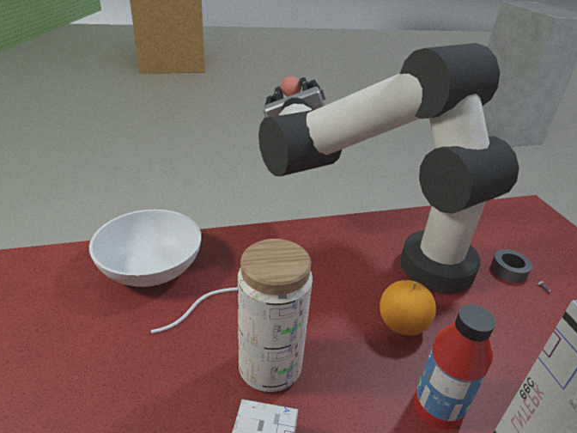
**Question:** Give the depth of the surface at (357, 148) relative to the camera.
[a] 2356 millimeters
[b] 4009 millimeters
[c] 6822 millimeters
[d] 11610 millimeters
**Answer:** [a]

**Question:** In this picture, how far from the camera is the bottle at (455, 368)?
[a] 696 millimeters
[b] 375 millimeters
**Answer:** [b]

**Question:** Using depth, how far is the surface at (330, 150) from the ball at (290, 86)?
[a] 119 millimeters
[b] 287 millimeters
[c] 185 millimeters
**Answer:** [b]

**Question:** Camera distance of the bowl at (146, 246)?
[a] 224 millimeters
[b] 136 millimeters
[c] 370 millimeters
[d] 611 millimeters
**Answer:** [d]

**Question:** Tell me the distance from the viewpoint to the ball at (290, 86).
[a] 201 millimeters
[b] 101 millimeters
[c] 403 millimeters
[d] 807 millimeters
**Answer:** [d]

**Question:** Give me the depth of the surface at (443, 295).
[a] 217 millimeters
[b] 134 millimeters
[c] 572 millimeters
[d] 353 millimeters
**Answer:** [c]

